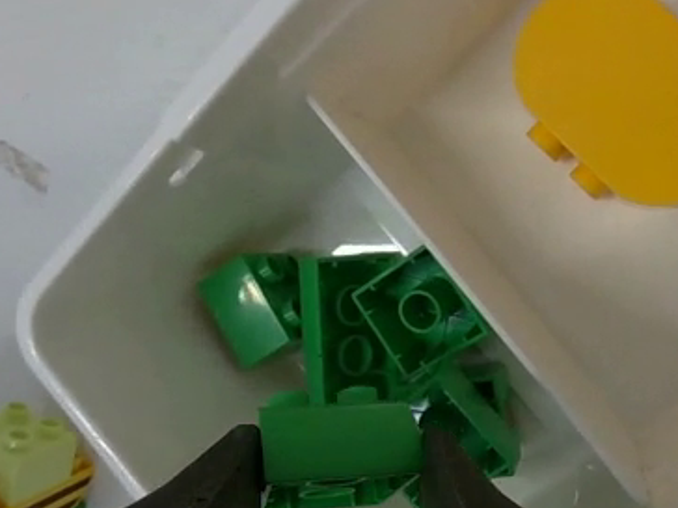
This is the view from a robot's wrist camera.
To push the white container at (x=123, y=218) off the farther of the photo's left and right edges, which side of it do I poke, left or right? Left.
Suppose the white container at (x=123, y=218) gets bumped rightward in the photo. Does that move it toward the centre? Yes.
